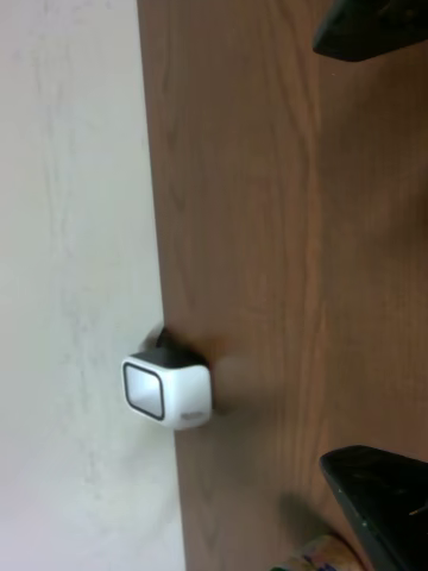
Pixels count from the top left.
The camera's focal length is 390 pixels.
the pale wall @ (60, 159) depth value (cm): 51.1
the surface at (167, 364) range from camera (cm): 51.7
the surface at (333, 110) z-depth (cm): 28.2
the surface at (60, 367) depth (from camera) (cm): 56.0
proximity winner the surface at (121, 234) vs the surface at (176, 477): surface at (121, 234)
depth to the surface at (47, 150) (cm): 50.1
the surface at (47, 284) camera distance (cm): 53.1
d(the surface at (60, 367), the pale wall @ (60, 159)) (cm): 29.3
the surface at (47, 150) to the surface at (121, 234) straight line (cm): 15.2
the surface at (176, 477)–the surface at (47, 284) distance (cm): 41.2
